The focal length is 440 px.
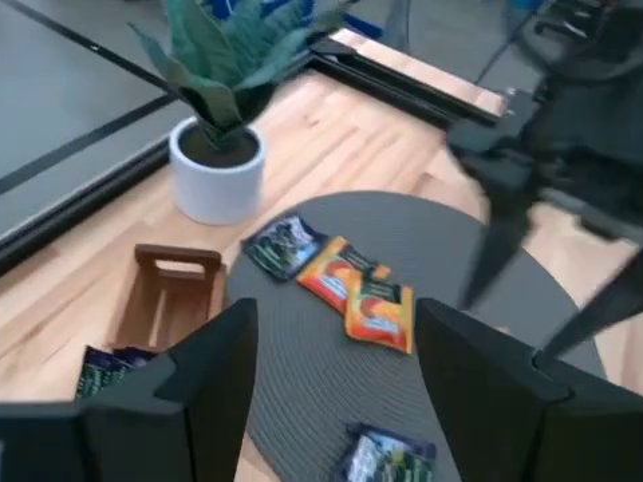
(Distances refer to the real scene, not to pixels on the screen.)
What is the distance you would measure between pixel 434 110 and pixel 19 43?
7.569 ft

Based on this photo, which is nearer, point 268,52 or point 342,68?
point 268,52

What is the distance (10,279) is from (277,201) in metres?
0.270

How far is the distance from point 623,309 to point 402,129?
1.548ft

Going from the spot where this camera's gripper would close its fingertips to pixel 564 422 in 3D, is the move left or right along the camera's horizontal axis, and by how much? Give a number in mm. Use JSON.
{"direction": "right", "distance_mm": 27}

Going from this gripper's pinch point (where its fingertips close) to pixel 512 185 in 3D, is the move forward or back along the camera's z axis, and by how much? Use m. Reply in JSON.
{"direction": "forward", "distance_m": 0.129}

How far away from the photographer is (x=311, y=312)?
40.5 cm

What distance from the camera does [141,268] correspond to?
348 mm

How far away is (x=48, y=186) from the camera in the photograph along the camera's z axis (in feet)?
4.987

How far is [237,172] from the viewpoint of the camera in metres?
0.408

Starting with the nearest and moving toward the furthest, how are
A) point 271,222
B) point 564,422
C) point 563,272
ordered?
point 564,422 → point 271,222 → point 563,272

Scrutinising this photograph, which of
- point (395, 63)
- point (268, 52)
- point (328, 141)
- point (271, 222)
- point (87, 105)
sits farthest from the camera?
point (87, 105)

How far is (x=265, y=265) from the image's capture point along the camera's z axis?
427 millimetres

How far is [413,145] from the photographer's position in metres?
0.624

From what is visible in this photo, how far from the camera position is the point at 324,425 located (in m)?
0.340

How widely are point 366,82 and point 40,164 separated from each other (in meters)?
1.446

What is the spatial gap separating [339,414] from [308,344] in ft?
0.213

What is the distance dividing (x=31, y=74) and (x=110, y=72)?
0.341 m

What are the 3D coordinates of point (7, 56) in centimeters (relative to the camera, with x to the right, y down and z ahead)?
(-149.6, -87.8, 197.6)

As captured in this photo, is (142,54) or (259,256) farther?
(142,54)

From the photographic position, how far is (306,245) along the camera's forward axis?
17.60 inches

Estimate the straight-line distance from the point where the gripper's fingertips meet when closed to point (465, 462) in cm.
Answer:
4.2

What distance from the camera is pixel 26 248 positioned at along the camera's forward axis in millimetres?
377

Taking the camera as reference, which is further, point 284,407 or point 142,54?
point 142,54

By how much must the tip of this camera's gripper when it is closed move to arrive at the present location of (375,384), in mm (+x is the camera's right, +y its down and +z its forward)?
(41, 103, 261)

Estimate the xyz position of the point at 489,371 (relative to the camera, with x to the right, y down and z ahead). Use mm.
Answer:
(28, 22, 73)

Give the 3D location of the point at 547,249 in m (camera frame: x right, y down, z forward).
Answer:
(0.270, 0.010, 0.533)
